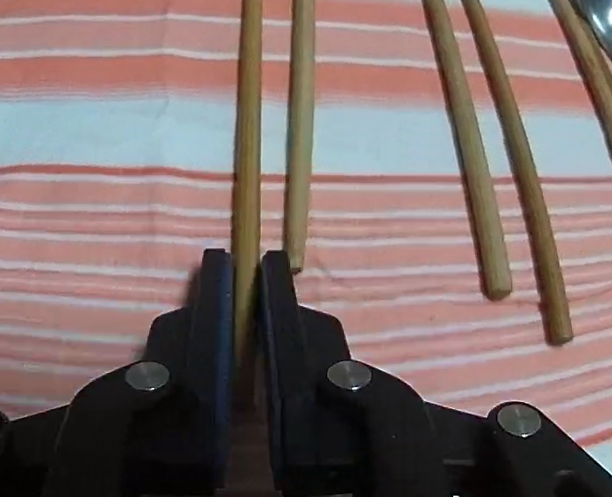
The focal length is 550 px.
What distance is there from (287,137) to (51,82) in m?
0.073

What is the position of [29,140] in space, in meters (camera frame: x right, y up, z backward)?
(-0.076, 0.028, -0.135)

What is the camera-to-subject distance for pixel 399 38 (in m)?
0.176

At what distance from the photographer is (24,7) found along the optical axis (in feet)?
0.516

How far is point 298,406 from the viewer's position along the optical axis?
0.274ft

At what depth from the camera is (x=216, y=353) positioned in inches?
3.60

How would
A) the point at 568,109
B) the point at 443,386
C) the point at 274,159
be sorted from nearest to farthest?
the point at 443,386
the point at 274,159
the point at 568,109

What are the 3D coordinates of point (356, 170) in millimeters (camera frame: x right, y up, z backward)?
(14, 21, -148)

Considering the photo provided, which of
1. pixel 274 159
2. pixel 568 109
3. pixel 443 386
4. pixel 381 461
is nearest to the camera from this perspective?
pixel 381 461

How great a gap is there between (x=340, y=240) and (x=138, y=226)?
0.050 meters

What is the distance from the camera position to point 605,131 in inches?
6.83

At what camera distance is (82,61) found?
5.93 inches

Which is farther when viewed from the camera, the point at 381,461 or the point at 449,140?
the point at 449,140

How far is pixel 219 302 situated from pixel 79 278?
40 millimetres

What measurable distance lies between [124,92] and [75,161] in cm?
2.7

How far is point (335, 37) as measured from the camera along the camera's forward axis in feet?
0.564

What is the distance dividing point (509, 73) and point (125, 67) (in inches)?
5.14

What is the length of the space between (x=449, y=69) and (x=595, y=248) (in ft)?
0.245

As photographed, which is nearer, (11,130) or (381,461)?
(381,461)

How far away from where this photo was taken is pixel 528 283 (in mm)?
140

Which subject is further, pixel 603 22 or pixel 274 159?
pixel 603 22

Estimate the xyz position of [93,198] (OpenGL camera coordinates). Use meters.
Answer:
(-0.054, 0.012, -0.131)

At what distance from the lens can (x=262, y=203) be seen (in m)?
0.139
